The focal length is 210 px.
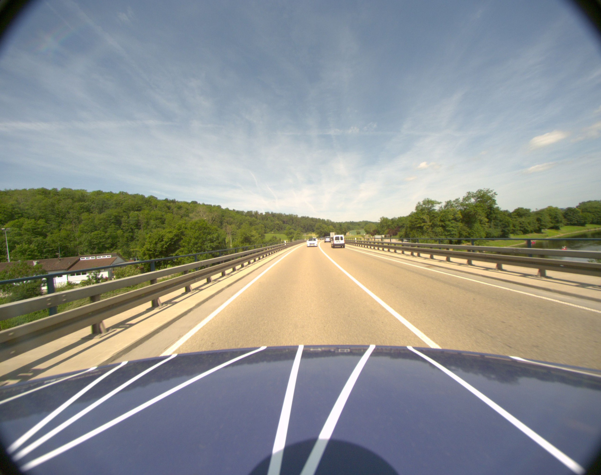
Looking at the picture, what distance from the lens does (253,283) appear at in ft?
26.4

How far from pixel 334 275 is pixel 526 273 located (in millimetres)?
6478

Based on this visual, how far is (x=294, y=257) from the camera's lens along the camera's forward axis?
58.3 feet

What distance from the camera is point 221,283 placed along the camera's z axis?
8.06 meters

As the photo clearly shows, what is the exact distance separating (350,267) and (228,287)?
21.0 ft

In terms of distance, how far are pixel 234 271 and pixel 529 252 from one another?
37.4ft

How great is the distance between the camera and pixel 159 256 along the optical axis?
62850 mm

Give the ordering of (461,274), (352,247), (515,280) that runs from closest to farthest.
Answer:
(515,280), (461,274), (352,247)

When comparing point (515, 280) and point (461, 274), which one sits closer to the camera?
point (515, 280)

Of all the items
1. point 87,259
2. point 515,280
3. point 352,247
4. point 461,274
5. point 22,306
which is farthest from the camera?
point 87,259

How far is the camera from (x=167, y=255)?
6232 cm

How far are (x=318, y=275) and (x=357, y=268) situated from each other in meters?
2.60

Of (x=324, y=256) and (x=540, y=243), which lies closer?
(x=540, y=243)

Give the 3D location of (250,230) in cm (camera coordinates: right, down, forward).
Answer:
(-1695, -315, 6953)

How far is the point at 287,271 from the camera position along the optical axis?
10.9 m

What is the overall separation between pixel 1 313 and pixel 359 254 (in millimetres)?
56810

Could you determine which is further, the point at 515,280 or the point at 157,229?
the point at 157,229

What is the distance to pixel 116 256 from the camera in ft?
194

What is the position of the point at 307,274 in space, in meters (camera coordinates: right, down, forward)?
(0.28, 1.58, 9.60)

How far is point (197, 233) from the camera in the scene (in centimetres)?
4520

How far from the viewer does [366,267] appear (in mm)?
11113

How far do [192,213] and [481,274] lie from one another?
7079 centimetres

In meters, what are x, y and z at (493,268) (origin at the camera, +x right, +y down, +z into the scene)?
(7.53, 1.12, 8.29)
